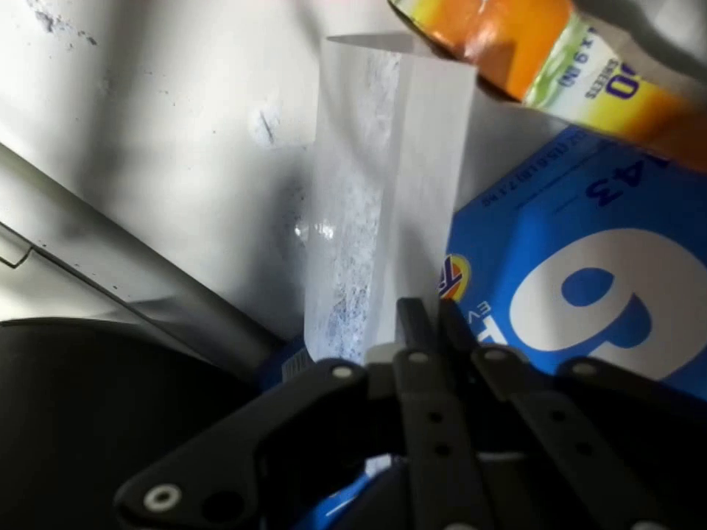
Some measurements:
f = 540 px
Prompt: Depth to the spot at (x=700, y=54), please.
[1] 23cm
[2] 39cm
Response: [1] 23cm

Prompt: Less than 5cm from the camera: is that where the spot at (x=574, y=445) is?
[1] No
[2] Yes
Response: [1] No

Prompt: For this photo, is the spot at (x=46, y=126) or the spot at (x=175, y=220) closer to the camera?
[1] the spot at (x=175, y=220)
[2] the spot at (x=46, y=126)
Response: [2] the spot at (x=46, y=126)

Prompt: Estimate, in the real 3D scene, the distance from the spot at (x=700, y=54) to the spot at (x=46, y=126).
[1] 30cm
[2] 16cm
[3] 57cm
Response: [1] 30cm

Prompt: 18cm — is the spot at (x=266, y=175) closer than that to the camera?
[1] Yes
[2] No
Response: [2] No

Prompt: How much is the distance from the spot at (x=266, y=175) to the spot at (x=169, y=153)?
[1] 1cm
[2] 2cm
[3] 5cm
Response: [3] 5cm

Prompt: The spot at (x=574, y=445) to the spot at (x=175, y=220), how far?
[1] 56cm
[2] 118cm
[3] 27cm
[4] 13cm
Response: [3] 27cm

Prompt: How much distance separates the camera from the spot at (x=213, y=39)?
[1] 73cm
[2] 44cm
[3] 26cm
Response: [3] 26cm

